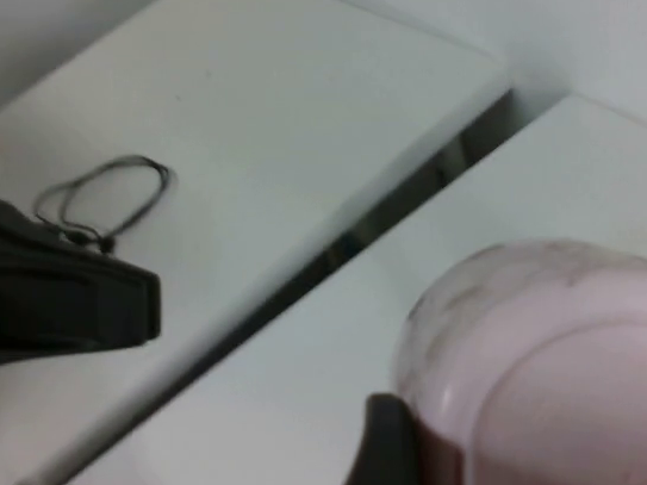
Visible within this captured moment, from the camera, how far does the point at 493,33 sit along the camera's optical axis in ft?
2.529

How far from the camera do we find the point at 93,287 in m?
0.220

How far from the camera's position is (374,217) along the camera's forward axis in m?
0.738

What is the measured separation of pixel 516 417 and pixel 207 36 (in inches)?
38.62

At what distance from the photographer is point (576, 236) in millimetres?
592

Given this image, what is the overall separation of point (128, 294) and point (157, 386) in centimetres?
44.5

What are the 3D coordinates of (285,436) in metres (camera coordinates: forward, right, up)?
(0.557, -0.030, -0.150)

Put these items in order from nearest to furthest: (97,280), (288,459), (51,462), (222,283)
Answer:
(97,280), (288,459), (51,462), (222,283)

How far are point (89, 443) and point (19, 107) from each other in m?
0.621

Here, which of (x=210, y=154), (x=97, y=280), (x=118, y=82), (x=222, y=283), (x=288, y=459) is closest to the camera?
(x=97, y=280)

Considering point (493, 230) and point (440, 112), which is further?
point (440, 112)

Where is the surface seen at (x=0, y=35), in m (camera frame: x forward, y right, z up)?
(1.032, -0.455, 0.292)

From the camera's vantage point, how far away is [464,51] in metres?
0.806

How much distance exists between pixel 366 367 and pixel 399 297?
7.1cm

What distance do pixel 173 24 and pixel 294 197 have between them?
474 mm

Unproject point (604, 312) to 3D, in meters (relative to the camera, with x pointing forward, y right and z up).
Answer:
(0.107, 0.041, -0.010)

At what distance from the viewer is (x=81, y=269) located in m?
0.219

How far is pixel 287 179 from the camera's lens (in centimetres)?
76.1

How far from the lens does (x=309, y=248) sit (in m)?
0.699

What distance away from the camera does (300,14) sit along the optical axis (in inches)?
38.34

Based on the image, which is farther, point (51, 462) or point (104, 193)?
point (104, 193)
